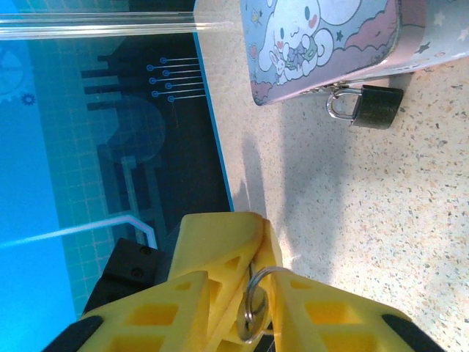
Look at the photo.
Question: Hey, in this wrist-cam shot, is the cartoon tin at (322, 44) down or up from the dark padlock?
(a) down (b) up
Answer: b

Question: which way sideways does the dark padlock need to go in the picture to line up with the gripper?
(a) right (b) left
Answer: b

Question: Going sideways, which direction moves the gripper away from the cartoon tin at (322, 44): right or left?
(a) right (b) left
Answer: b

